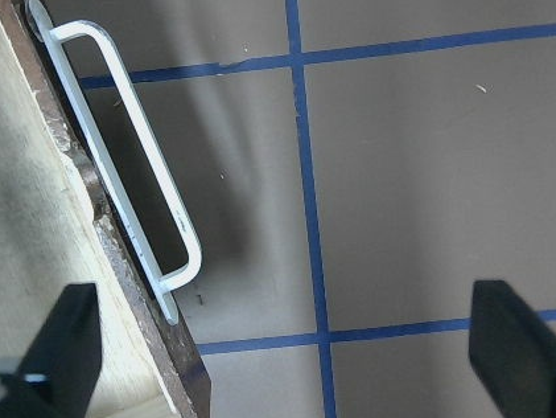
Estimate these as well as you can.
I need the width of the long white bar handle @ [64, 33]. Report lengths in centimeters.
approx. 3.7 cm
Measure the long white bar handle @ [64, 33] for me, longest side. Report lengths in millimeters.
approx. 164 mm
